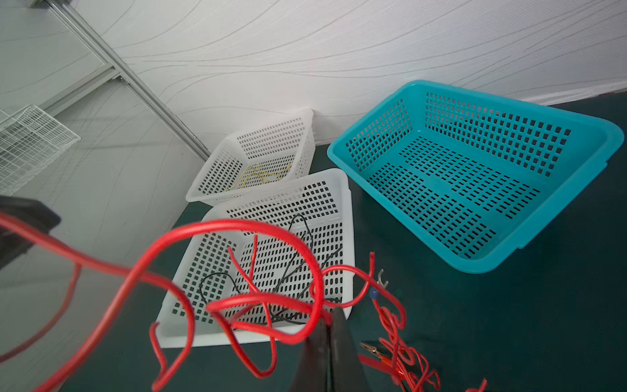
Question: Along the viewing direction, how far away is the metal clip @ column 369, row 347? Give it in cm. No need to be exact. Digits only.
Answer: 32

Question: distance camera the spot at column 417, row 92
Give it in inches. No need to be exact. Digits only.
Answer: 20

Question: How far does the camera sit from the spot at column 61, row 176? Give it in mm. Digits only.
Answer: 579

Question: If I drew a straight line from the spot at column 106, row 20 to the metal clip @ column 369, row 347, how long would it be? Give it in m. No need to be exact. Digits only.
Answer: 0.91

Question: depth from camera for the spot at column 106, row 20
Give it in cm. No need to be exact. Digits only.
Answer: 60

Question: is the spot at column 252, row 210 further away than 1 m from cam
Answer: no

